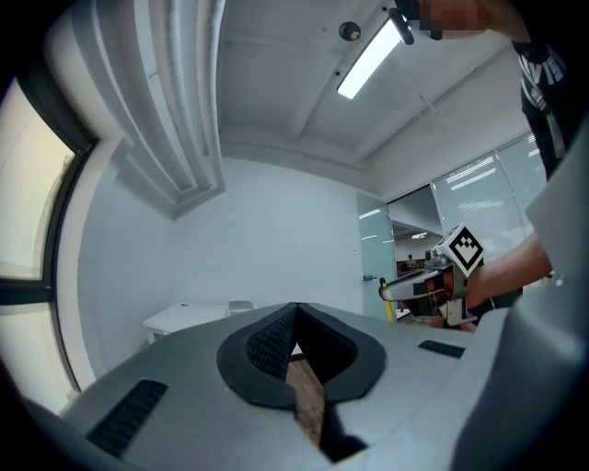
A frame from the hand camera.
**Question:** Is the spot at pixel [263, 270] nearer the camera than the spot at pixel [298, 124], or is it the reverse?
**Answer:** spot at pixel [263, 270]

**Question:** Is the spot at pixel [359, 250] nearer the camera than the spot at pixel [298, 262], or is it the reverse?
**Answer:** spot at pixel [298, 262]

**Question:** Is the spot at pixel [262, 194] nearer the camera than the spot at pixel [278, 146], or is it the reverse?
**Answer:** spot at pixel [262, 194]

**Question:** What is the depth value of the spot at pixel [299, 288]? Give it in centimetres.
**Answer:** 153

